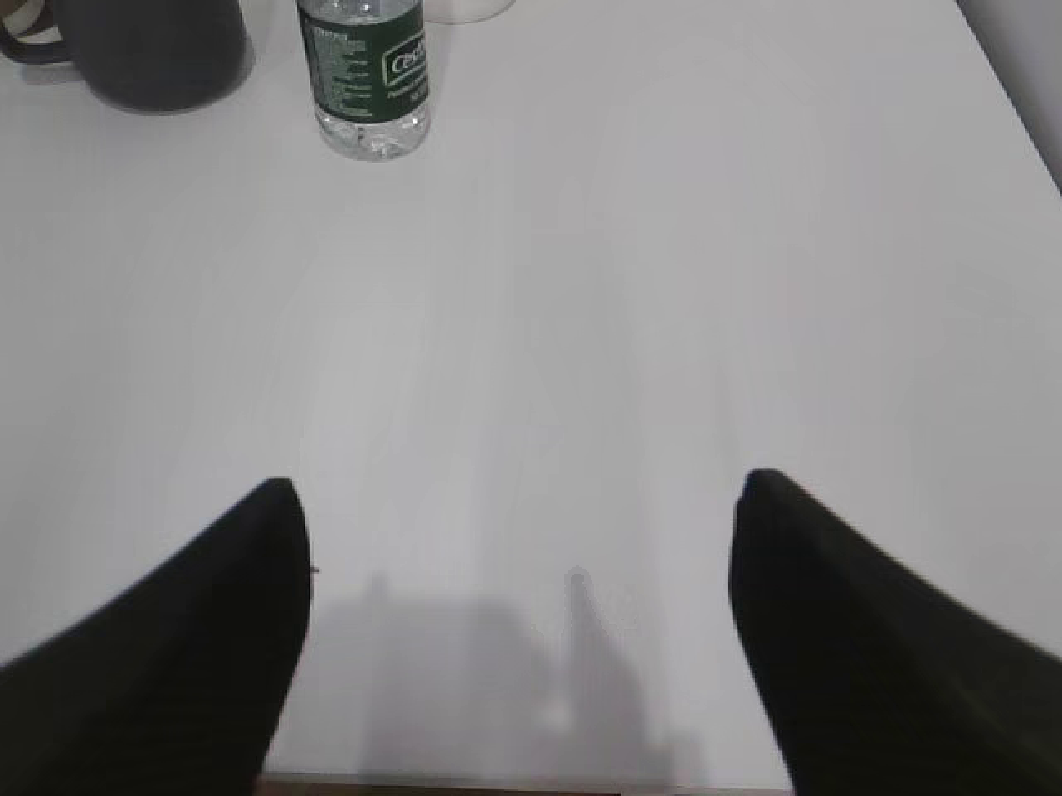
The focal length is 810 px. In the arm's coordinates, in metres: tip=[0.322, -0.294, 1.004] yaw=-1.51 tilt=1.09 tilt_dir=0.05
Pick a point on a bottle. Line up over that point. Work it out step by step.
Bottle: at (367, 50)
Going straight down, the gripper lands at: (515, 792)
Offset right in the picture ≈ -0.063 m
Offset up in the picture ≈ 0.279 m
Picture right, in the arm's axes = (cos(yaw), sin(yaw)) = (cos(-1.51), sin(-1.51)) = (0.061, -0.998)
Picture up, in the arm's axes = (-sin(yaw), cos(yaw)) = (0.998, 0.061)
Move = offset right · picture right + offset up · picture up = -0.063 · (0.061, -0.998) + 0.279 · (0.998, 0.061) = (0.275, 0.080) m
Goal = tip + move = (0.322, -0.294) + (0.275, 0.080) = (0.597, -0.214) m
Length of the move = √(0.275² + 0.080²) = 0.286 m
Lined up before the move (within 0.02 m)? 0.286 ≥ 0.02, so no
